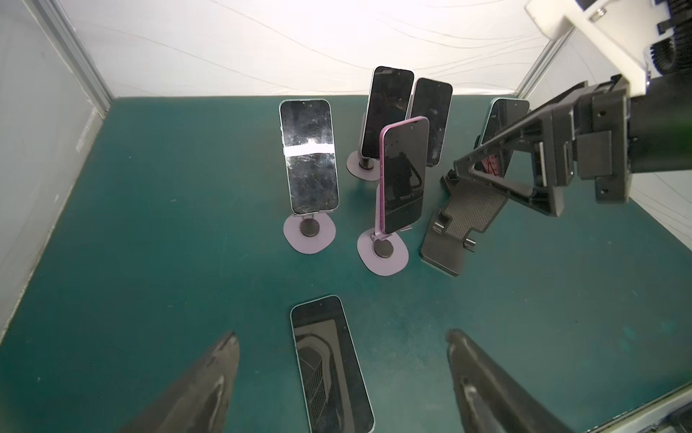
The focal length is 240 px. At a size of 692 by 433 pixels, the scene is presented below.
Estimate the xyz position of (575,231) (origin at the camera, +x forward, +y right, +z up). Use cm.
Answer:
(48.5, 47.2, -4.5)

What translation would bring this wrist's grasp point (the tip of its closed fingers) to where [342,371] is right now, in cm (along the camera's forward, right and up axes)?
(20.1, 0.1, -13.7)

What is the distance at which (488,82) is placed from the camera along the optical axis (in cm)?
78.0

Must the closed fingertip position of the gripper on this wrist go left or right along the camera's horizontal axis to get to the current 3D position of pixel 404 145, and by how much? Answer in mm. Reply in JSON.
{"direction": "right", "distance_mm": 77}

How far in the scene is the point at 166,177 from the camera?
43.5cm

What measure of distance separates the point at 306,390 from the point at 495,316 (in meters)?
0.29

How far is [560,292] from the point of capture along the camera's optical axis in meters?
0.40

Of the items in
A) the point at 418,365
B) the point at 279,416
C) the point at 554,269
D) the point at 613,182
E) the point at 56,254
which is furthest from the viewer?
the point at 554,269

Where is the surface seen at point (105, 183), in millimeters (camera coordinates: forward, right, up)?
(412, -404, 38)

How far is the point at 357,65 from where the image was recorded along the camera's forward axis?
2.088ft

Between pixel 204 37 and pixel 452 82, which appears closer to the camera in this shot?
pixel 204 37

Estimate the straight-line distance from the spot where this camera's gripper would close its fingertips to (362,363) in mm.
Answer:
253

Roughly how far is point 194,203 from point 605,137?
48.7cm

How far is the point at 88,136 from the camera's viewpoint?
477 millimetres

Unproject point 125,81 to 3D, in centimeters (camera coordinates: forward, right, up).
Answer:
(54.0, -48.5, 26.5)

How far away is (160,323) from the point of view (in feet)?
1.00

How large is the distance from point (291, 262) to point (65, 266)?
30.1 centimetres

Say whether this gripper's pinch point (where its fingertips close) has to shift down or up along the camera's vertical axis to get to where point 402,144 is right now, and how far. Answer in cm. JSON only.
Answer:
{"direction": "up", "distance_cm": 12.2}

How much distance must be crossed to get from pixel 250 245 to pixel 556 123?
374mm

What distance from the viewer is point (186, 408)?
0.06m

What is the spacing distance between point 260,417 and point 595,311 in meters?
0.52

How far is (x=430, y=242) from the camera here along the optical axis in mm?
416

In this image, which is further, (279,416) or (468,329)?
(468,329)

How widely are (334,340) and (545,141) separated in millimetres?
290

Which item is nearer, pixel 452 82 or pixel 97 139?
pixel 97 139

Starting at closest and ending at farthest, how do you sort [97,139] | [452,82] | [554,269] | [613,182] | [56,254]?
[613,182], [56,254], [554,269], [97,139], [452,82]

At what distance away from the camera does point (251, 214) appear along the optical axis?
41.4 centimetres
